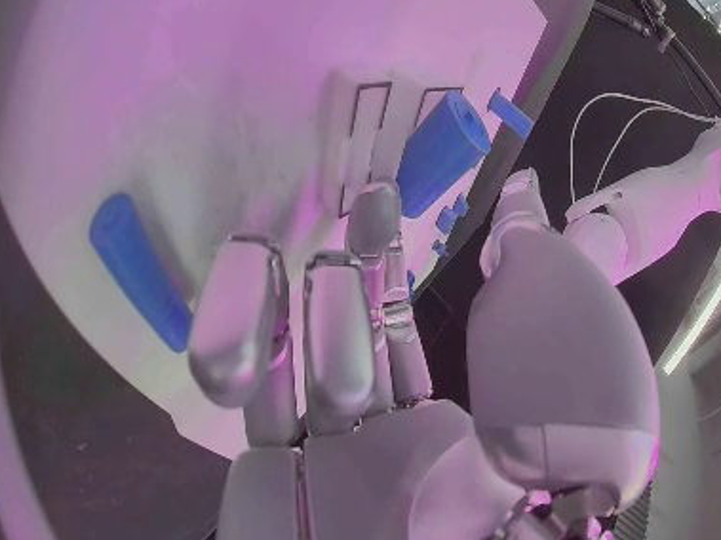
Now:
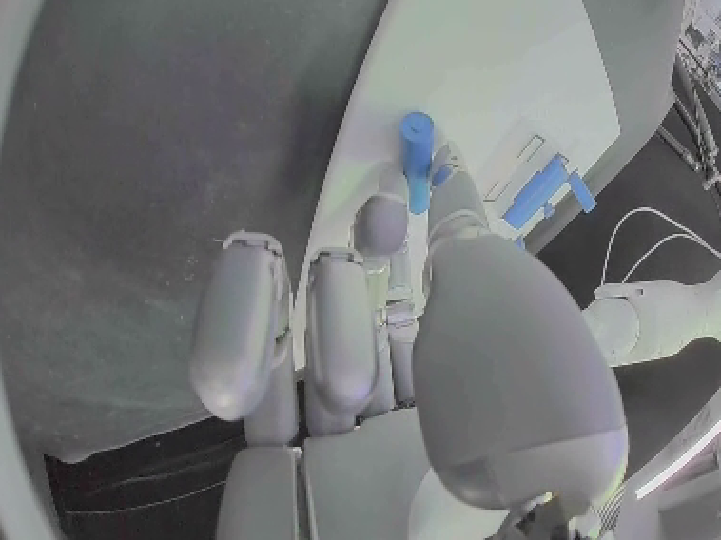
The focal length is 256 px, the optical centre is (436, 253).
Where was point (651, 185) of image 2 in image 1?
[604, 63]
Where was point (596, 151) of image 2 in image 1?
[519, 57]
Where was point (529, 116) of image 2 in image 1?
[350, 67]
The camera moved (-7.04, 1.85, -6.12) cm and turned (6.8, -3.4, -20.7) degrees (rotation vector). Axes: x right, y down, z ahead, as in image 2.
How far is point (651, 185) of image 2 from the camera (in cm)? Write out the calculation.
Same point in image 1: (604, 63)
Lens distortion: too large to triangulate
Depth ~ 58.7 cm
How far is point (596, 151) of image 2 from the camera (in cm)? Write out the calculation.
Same point in image 1: (519, 57)
Lens distortion: too large to triangulate
Depth ~ 30.4 cm
